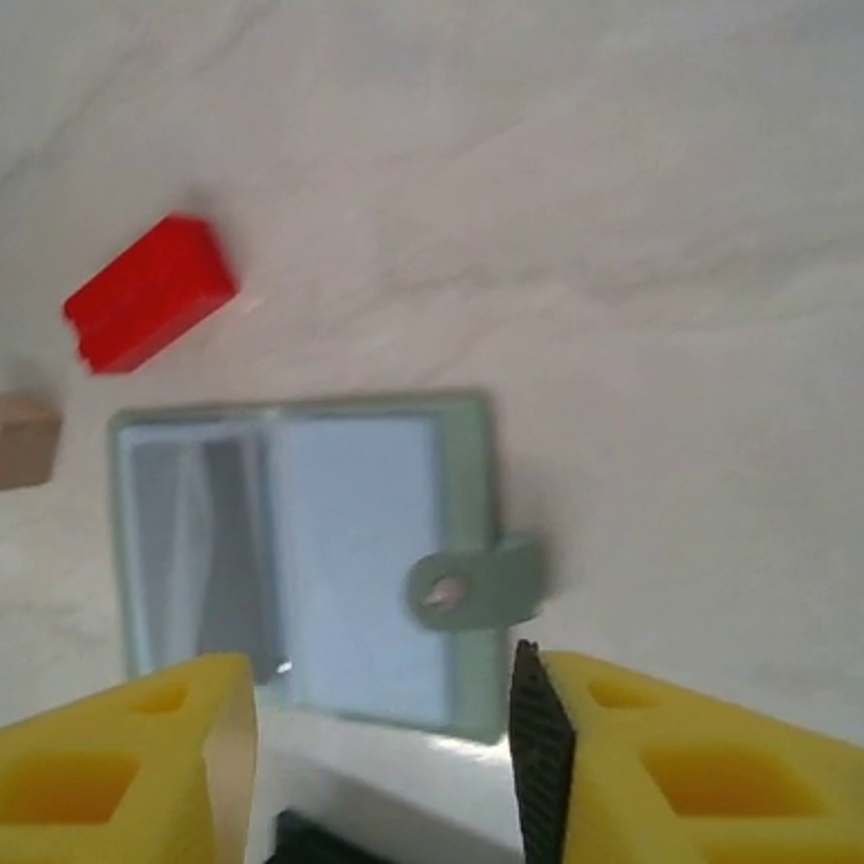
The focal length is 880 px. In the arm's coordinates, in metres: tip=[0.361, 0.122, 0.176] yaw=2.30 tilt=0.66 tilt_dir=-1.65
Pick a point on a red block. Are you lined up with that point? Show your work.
Red block: at (172, 277)
Going straight down, the gripper lands at: (672, 495)
Gap right in the picture ~ -0.160 m
Gap up in the picture ~ 0.068 m
Picture right, in the arm's axes = (cos(yaw), sin(yaw)) = (cos(2.30), sin(2.30)) = (-0.666, 0.746)
Picture up, in the arm's axes = (-sin(yaw), cos(yaw)) = (-0.746, -0.666)
Move = gap right * picture right + gap up * picture up = -0.160 * (-0.666, 0.746) + 0.068 * (-0.746, -0.666) = (0.056, -0.165) m
New position = tip + move = (0.361, 0.122) + (0.056, -0.165) = (0.417, -0.043) m
Distance to move = sqrt(0.056**2 + (-0.165)**2) = 0.174 m
Lined up (within 0.02 m)? 0.174 >= 0.02, so no
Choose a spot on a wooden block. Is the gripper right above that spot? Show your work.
Wooden block: at (5, 437)
Going straight down, the gripper lands at: (672, 495)
Gap right in the picture ~ -0.243 m
Gap up in the picture ~ 0.012 m
Picture right, in the arm's axes = (cos(yaw), sin(yaw)) = (cos(2.30), sin(2.30)) = (-0.666, 0.746)
Picture up, in the arm's axes = (-sin(yaw), cos(yaw)) = (-0.746, -0.666)
Move = gap right * picture right + gap up * picture up = -0.243 * (-0.666, 0.746) + 0.012 * (-0.746, -0.666) = (0.153, -0.189) m
New position = tip + move = (0.361, 0.122) + (0.153, -0.189) = (0.514, -0.067) m
Distance to move = sqrt(0.153**2 + (-0.189)**2) = 0.243 m
Lined up (within 0.02 m)? 0.243 >= 0.02, so no
